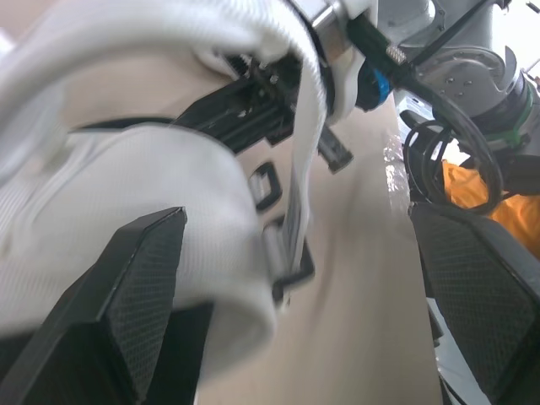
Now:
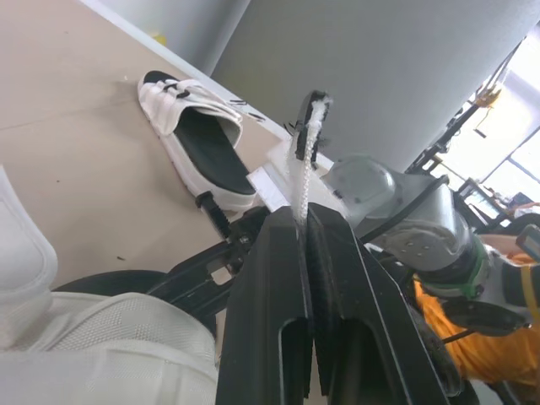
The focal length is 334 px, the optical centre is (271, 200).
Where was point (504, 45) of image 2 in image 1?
out of view
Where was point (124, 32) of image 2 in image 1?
out of view
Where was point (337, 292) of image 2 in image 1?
on the gripper
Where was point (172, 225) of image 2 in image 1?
[193, 96]
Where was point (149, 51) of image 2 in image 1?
out of view
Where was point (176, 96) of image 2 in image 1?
out of view
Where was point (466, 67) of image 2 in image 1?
out of view
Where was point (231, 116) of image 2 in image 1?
out of view
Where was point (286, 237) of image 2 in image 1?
on the gripper
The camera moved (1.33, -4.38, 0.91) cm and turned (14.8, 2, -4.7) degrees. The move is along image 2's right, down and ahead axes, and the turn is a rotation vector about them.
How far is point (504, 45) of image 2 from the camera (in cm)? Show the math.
Same point in image 1: out of view, so can't triangulate
Depth by eye ~ 90.3 cm
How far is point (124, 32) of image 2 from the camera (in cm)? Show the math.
Same point in image 1: out of view, so can't triangulate
Depth by eye ~ 67.8 cm
